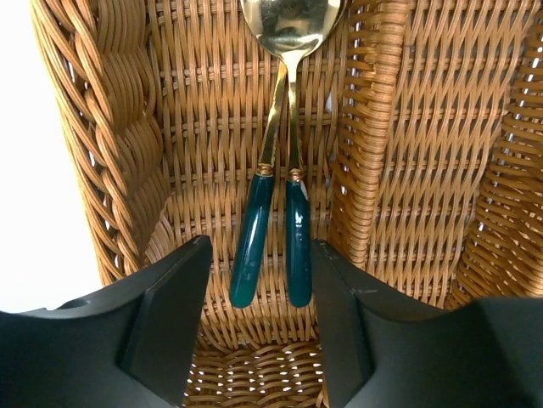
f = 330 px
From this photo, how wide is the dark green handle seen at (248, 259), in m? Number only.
0.013
